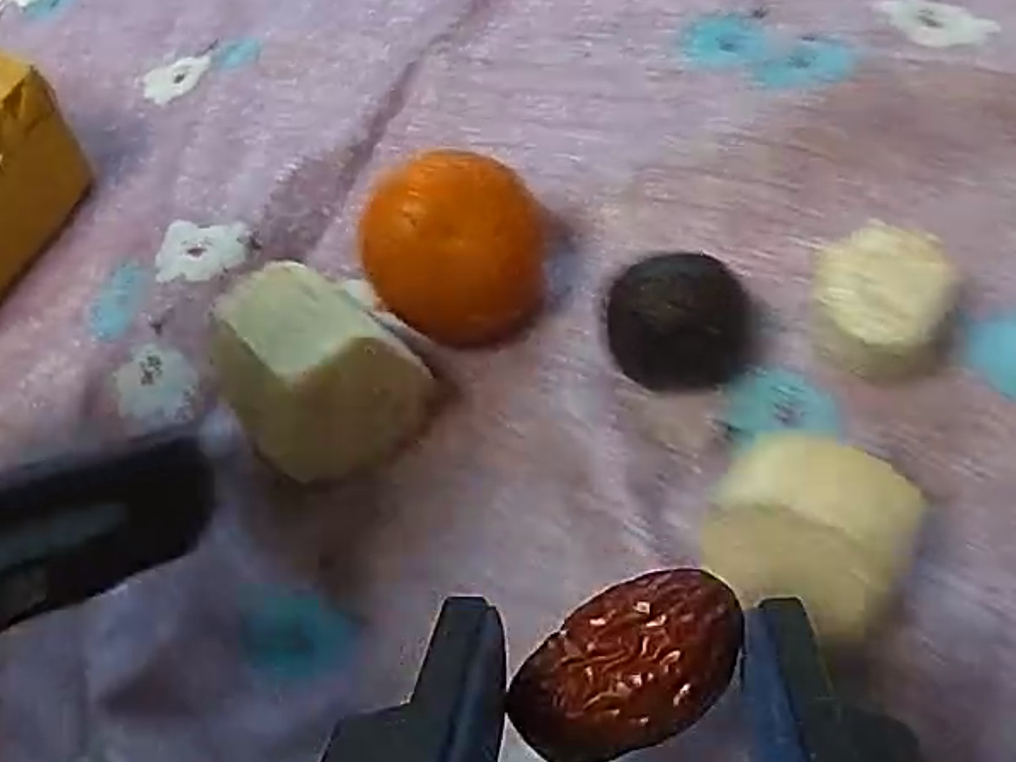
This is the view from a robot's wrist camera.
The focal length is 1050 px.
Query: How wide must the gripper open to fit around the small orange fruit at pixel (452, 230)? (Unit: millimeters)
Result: Around 34 millimeters across.
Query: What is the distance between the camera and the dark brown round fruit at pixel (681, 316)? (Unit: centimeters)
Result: The dark brown round fruit at pixel (681, 316) sits about 17.0 centimeters away.
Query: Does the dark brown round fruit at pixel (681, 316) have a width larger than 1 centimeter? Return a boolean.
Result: True
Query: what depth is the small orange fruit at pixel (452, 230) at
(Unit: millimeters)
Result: That's 181 millimeters.
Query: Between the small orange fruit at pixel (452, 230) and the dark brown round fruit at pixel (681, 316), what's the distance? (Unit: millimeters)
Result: About 43 millimeters, straight-line.
